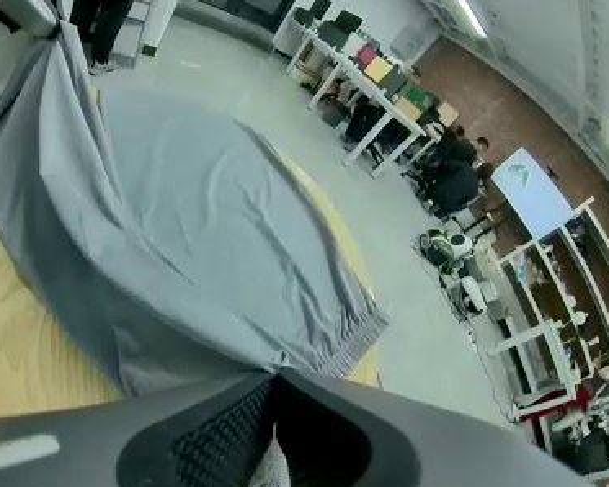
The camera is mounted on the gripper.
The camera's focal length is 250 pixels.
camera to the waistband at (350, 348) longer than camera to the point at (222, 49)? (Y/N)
N
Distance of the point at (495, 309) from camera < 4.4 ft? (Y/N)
N
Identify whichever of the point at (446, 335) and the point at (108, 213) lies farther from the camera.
the point at (446, 335)
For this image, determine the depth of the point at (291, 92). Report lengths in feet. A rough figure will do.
10 ft
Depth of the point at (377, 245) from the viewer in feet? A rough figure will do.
7 ft
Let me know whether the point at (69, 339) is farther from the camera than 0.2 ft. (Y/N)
Y
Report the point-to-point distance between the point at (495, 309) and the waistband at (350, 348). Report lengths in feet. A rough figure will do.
12 ft
